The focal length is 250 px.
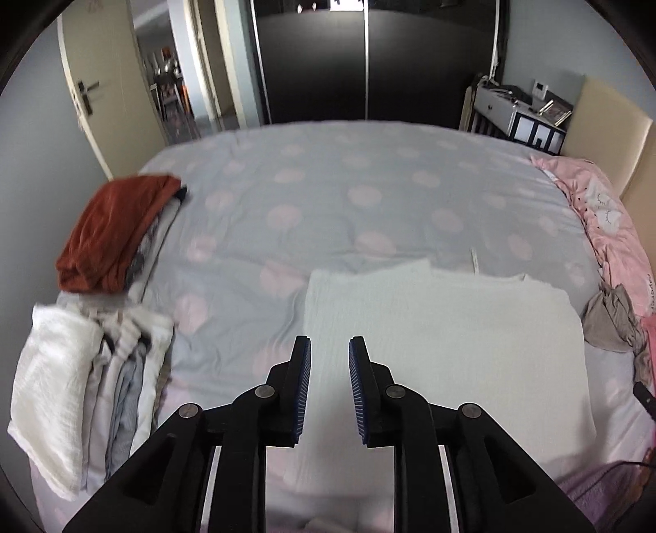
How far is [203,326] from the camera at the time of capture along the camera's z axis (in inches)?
14.11

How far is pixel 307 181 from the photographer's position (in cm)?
55.6

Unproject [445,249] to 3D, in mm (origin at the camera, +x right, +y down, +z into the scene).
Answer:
(216, -51, 430)

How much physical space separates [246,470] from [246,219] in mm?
495

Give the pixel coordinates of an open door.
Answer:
[103, 82]

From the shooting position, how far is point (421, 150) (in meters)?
0.652

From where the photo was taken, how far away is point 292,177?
0.569 metres

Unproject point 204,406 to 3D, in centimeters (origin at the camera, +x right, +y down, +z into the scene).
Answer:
(-17.0, 17.8, 28.6)

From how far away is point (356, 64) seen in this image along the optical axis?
3.962 ft

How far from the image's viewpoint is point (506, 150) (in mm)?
706

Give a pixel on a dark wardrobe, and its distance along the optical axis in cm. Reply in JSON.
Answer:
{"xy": [369, 62], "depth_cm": 118.7}

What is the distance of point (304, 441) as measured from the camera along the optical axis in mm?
268

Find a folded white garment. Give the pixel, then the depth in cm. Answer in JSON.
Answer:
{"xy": [443, 328], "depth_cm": 34.4}

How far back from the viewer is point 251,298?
384mm

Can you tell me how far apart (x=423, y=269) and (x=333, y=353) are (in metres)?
0.205

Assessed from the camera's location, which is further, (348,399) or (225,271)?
(225,271)

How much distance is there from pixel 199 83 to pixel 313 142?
8.109 feet

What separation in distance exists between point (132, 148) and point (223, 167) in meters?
1.209

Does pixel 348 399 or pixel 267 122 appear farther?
pixel 267 122

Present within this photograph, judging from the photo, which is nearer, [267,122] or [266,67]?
[266,67]

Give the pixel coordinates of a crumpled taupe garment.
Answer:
(611,320)
